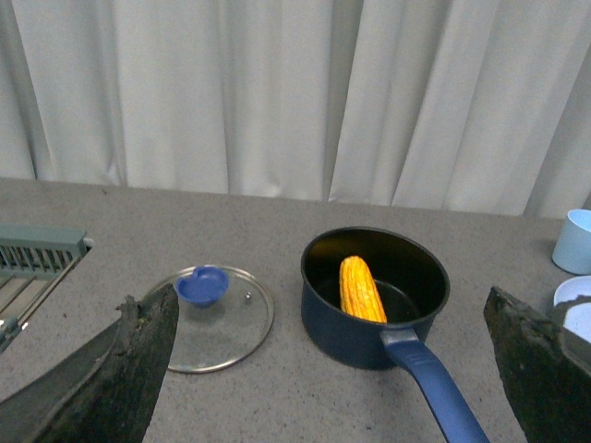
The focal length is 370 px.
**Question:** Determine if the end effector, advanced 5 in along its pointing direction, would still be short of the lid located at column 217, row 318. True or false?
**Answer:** True

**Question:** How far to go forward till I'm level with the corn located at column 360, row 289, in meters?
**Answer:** 0.260 m

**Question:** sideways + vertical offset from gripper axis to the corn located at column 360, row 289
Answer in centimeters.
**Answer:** Right: 6.8 cm and down: 20.9 cm

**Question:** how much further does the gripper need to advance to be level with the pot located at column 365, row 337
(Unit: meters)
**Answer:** 0.187 m

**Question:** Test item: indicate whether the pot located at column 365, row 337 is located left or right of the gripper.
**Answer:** Right

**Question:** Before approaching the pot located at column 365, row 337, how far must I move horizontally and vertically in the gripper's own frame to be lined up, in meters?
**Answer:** Right: 0.062 m and down: 0.211 m

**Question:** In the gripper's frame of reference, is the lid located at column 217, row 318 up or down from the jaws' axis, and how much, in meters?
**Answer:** Down: 0.258 m

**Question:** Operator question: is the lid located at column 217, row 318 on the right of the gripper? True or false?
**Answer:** False

